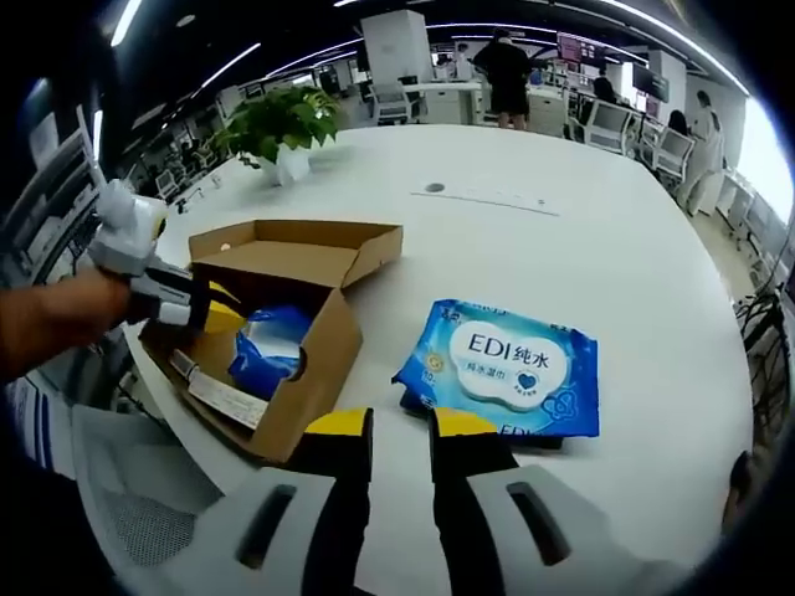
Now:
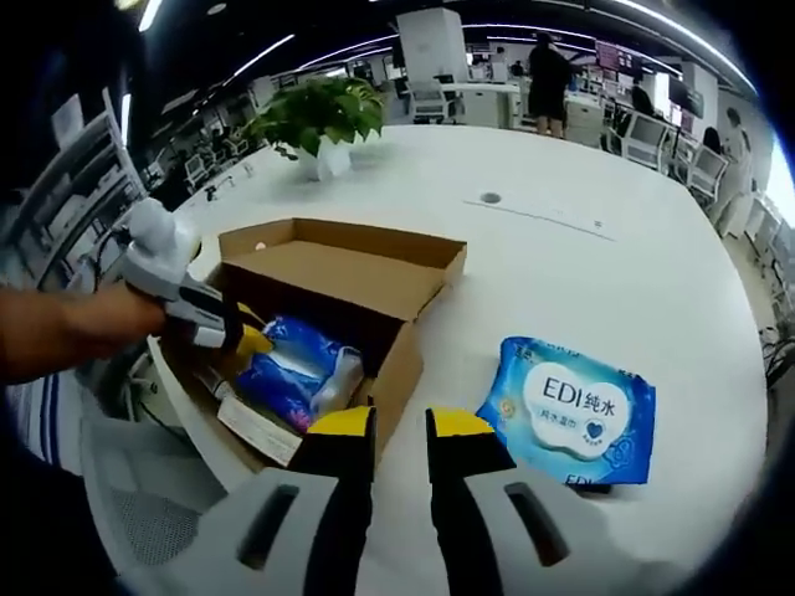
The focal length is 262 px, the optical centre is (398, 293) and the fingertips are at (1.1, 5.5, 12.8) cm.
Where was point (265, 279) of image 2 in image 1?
[230, 271]
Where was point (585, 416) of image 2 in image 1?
[515, 368]
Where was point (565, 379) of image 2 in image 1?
[492, 335]
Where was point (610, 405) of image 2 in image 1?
[543, 357]
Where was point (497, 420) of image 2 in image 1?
[423, 373]
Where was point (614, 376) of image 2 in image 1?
[548, 332]
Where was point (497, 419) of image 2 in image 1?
[423, 372]
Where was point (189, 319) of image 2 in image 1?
[153, 295]
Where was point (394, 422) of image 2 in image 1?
[336, 384]
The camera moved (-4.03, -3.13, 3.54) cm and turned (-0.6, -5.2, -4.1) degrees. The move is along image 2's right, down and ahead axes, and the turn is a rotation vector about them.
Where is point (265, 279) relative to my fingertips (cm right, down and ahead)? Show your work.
Match in image 1: (230, 271)
Lens distortion: too large to triangulate
Estimated depth ≈ 26.8 cm
Right of the camera ≈ -15.0 cm
Down from the camera ≈ -1.5 cm
From the fingertips = (right, down, depth) − fingertips = (-15.0, -1.5, 26.8) − (1.1, 5.5, 12.8) = (-16.1, -7.0, 14.0) cm
Between the fingers? no
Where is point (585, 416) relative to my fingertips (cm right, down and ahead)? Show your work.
Match in image 1: (515, 368)
Lens distortion: too large to triangulate
Estimated depth ≈ 15.5 cm
Right of the camera ≈ 15.3 cm
Down from the camera ≈ 10.1 cm
From the fingertips = (right, down, depth) − fingertips = (15.3, 10.1, 15.5) − (1.1, 5.5, 12.8) = (14.2, 4.6, 2.7) cm
Between the fingers? no
